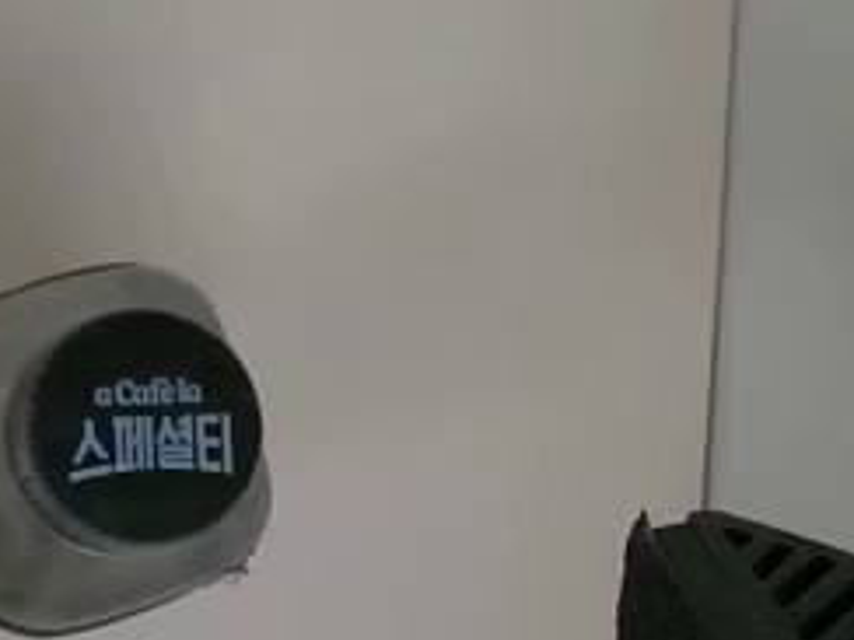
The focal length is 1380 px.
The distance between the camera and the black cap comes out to 217 mm.
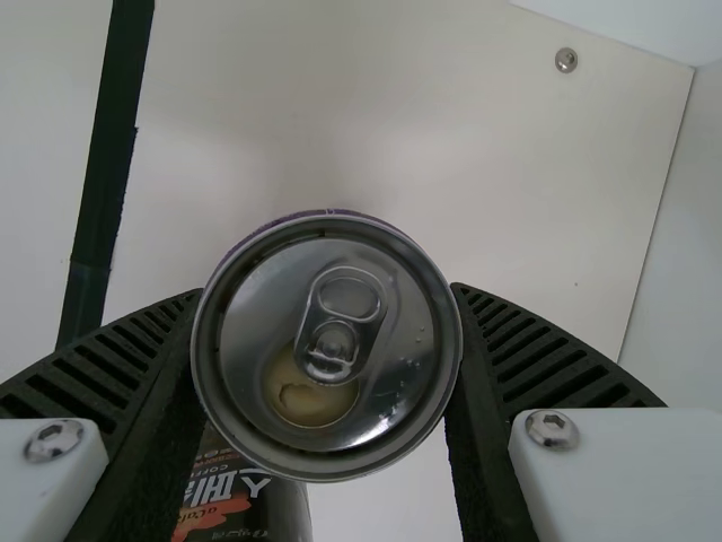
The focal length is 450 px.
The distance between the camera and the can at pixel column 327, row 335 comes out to 88 mm.
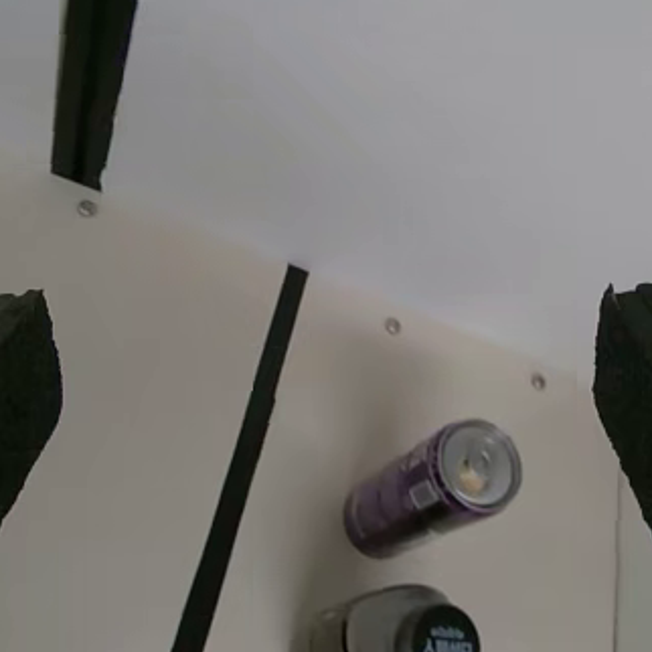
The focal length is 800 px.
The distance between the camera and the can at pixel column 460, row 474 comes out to 448 mm.
